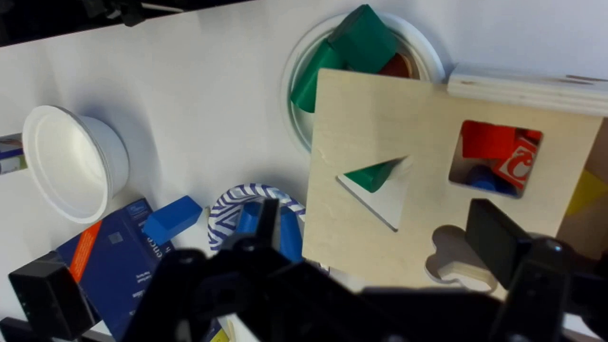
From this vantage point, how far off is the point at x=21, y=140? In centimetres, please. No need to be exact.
Maybe 49 centimetres.
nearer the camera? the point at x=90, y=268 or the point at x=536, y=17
I'd say the point at x=536, y=17.
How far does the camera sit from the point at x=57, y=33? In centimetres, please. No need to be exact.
Approximately 46 centimetres.
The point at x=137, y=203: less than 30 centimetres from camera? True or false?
False
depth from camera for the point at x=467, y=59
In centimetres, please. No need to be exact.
The point at x=467, y=59 sits about 28 centimetres away.
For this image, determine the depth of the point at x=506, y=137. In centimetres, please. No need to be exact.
I'd estimate 24 centimetres.
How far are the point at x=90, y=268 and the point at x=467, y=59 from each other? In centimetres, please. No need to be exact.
Around 56 centimetres, point to point.
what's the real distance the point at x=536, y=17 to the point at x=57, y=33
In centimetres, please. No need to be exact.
I'd say 54 centimetres.
